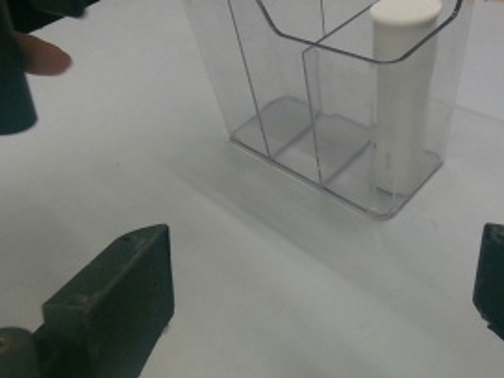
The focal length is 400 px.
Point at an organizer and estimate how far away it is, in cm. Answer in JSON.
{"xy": [338, 104], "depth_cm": 16.9}
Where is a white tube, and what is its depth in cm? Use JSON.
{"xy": [401, 82], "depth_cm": 14.4}
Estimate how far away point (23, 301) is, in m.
0.21
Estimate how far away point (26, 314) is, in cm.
20.1
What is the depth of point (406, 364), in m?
0.15
